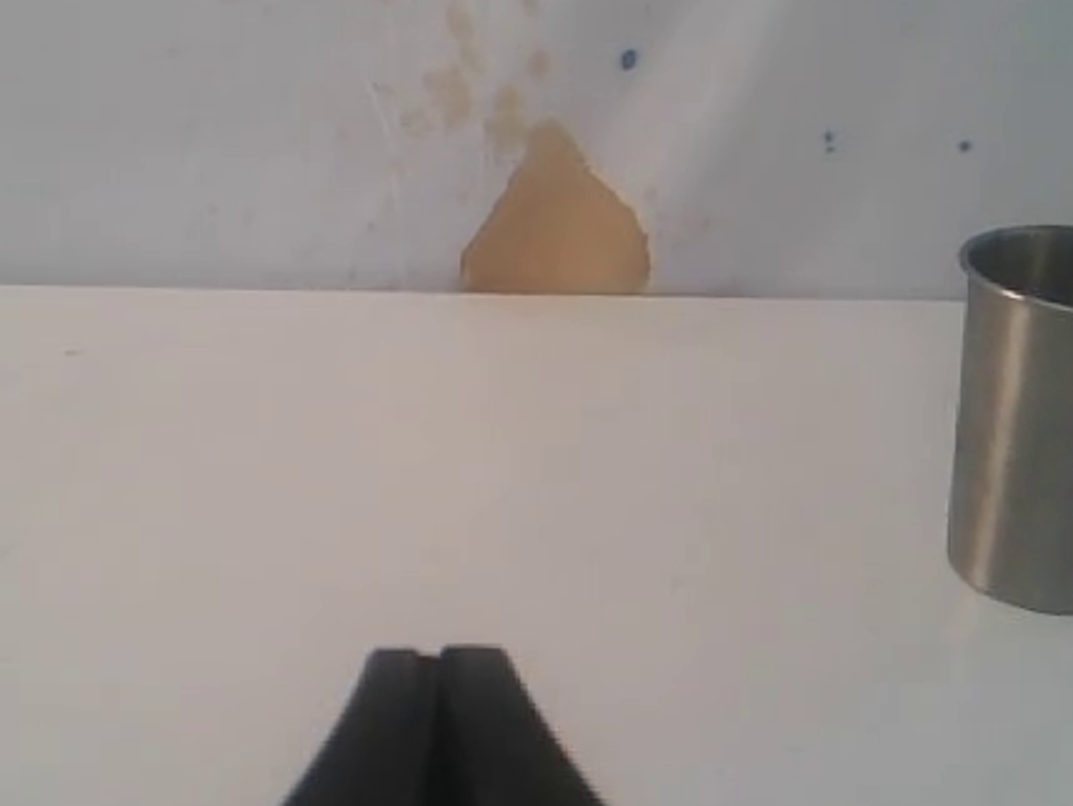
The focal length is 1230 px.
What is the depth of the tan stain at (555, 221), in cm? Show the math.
Actual span ≈ 9.6 cm
Endpoints: (554, 290), (558, 123)
Apparent span = sqrt((558 - 554)^2 + (290 - 123)^2) = 167 px
Distance from the camera = focal length * actual span / apparent span = 1230 * 9.6 / 167 = 70.7 cm
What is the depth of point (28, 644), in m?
0.43
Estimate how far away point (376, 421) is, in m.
0.57
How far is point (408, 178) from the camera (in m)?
0.68
